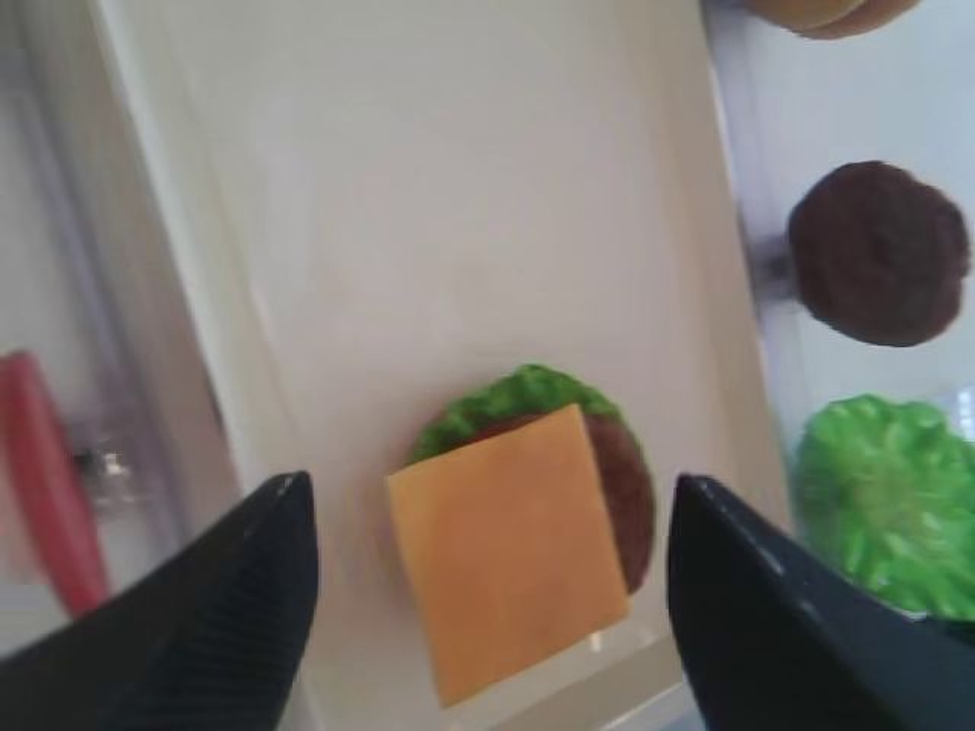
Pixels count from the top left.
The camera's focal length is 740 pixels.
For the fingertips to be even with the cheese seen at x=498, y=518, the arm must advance 12.6 cm.
